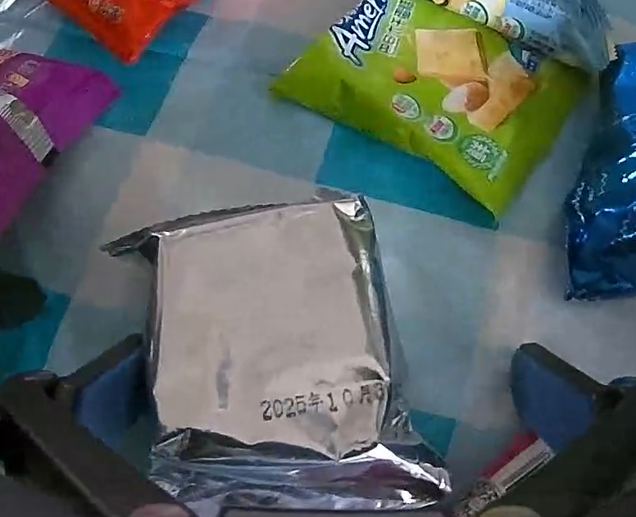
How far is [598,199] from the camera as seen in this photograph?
153 millimetres

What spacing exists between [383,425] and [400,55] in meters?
0.114

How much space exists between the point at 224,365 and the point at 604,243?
0.100 metres

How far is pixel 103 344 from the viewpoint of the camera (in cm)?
16.0

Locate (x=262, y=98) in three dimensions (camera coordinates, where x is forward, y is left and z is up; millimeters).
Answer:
(187, 18, 50)

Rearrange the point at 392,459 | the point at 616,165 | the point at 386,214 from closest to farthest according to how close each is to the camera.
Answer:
1. the point at 392,459
2. the point at 616,165
3. the point at 386,214

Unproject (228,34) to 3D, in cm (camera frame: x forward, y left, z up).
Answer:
(19.9, 3.1, 7.7)

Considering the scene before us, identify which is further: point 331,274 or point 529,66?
point 529,66

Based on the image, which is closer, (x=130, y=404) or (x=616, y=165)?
(x=130, y=404)

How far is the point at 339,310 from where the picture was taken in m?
0.124

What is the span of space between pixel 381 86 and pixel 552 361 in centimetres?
9.4

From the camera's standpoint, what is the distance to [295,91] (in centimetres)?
18.0

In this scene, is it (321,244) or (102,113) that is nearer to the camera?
(321,244)

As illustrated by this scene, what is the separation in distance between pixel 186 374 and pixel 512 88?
0.126m

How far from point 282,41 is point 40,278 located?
0.361ft

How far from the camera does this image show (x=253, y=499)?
112 millimetres

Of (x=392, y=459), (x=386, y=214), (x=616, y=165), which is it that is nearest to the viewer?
(x=392, y=459)

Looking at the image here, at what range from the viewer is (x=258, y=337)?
121 millimetres

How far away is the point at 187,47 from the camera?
0.196 m

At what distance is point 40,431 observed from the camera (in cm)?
7.4

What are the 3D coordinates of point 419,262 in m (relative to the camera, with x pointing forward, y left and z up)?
(0.167, -0.028, -0.001)

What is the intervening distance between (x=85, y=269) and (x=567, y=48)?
16.1 centimetres

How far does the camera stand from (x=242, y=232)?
139 millimetres
